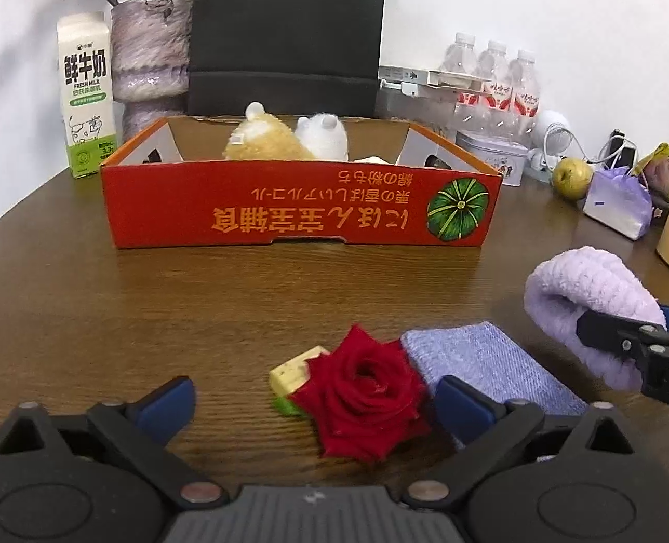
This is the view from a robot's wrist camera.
**depth from camera for the red cardboard box @ (297, 213)
[1] 294 millimetres
[2] 519 millimetres**
1

**Find the distance between the small yellow-green block @ (292, 374) and the camera.
[1] 270 millimetres
[2] 176 millimetres**
2

**Give the depth of the red rose @ (365, 400) relative to the camera.
[1] 220 millimetres
[2] 140 millimetres**
2

**Tell me how far into the scene the flat purple cloth @ (479, 364) sits, measured from the camera.
[1] 178 millimetres
[2] 42 millimetres
[3] 86 millimetres
[4] 20 millimetres**
1

**How far does the black paper bag @ (287, 26) lie from the point of view of this shot?
[1] 131 millimetres
[2] 434 millimetres
[3] 239 millimetres**
2

**Of the surface at (488, 13) and the milk carton @ (87, 94), which has the smaller depth?
[1] the surface at (488, 13)
[2] the milk carton @ (87, 94)**
2

**What distance separates the surface at (128, 449) from the camera?
[1] 144 millimetres
[2] 67 millimetres
[3] 311 millimetres**
2

